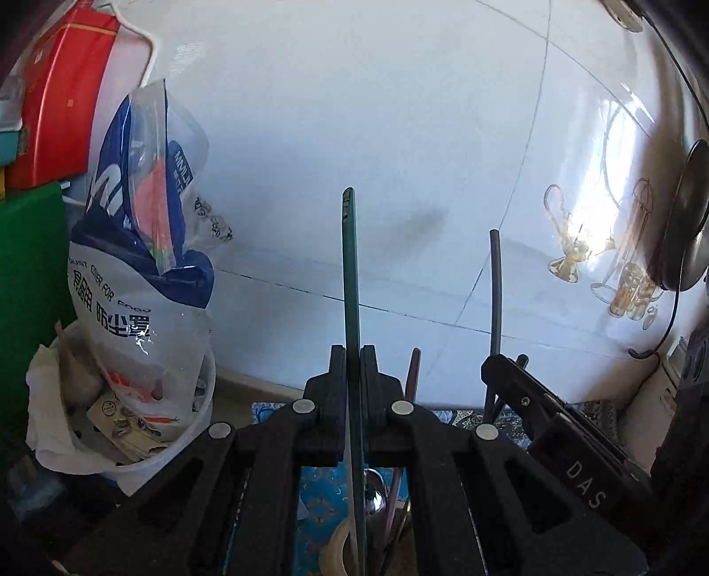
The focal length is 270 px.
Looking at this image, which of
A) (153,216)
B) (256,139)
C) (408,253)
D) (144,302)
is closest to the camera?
(153,216)

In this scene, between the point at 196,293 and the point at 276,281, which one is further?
the point at 276,281

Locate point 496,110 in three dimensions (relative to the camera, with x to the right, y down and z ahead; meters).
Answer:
(0.110, -0.135, 0.157)

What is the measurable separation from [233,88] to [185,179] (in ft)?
0.277

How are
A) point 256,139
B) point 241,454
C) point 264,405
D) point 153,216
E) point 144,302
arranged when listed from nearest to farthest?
point 241,454
point 153,216
point 144,302
point 256,139
point 264,405

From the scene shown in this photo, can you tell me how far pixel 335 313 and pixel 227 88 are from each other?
0.216m

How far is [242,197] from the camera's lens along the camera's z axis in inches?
7.70

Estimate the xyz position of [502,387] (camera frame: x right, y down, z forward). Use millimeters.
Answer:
(77, 53, 120)

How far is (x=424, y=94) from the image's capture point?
0.157m

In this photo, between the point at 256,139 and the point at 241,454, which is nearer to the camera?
the point at 241,454

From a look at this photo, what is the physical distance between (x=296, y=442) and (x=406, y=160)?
7.32 inches

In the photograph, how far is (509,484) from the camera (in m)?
0.045

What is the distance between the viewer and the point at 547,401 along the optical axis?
0.084m

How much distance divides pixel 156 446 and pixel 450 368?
0.964ft

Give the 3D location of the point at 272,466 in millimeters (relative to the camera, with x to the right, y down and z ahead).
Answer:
(-20, 45, 54)

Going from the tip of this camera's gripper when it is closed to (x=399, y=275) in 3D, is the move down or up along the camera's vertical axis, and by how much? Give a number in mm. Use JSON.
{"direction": "up", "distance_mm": 43}

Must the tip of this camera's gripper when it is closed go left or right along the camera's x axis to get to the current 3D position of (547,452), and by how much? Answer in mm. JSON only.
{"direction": "right", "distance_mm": 63}

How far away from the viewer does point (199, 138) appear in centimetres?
16.4

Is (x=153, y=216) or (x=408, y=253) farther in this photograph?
(x=408, y=253)

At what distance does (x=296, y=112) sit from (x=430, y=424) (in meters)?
0.203

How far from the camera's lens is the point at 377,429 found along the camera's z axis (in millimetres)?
74

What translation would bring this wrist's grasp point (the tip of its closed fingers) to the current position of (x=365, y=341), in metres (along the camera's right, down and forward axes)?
(0.011, 0.018, 0.125)

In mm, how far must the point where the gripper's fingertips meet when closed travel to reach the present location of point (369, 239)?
108

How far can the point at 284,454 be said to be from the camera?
58 mm

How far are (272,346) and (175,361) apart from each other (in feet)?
0.415

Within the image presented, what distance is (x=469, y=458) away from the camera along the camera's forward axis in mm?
63

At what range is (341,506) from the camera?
0.692 feet
